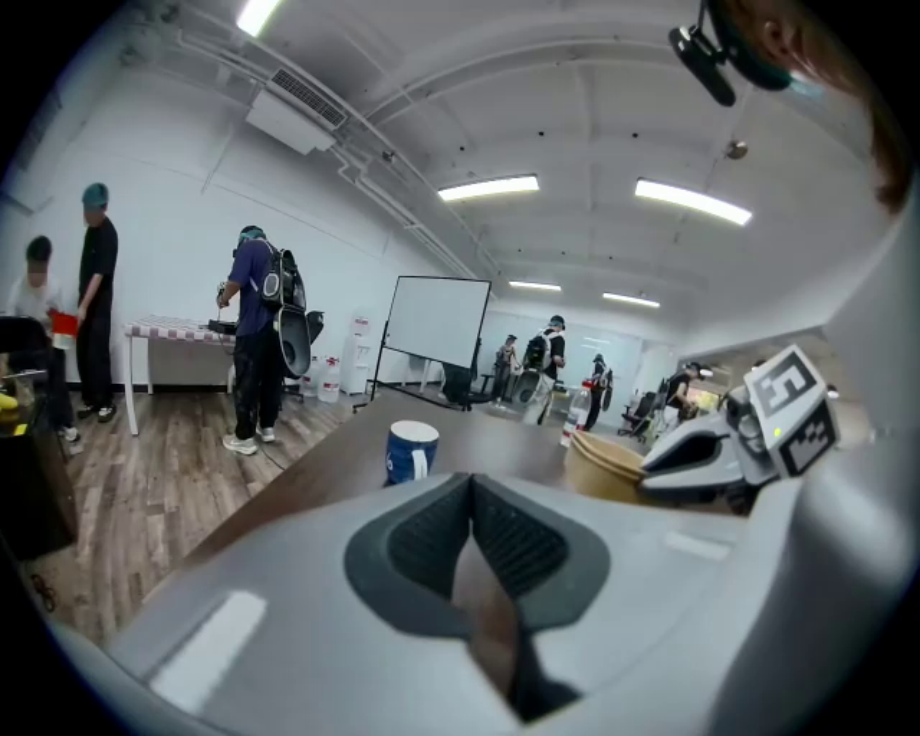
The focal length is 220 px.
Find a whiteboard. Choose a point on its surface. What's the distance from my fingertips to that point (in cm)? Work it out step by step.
Where the fingertips would meet: at (479, 467), depth ≈ 11.0 cm
Whiteboard: at (436, 315), depth ≈ 239.4 cm
Ahead = object depth - fingertip depth = 239.4 - 11.0 = 228.4 cm
Right of the fingertips ≈ -32.4 cm
Down from the fingertips ≈ -64.0 cm
Distance = sqrt(ahead^2 + right^2 + down^2) = sqrt(228.4^2 + (-32.4)^2 + (-64.0)^2) = 239.4 cm
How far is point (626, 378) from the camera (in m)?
4.898
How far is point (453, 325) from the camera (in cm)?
230.3
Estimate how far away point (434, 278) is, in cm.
241.6
